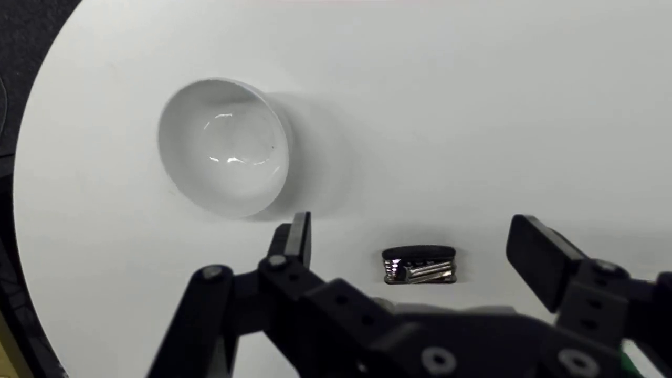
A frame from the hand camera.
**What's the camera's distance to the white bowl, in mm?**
449 millimetres

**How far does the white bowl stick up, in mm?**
75 millimetres

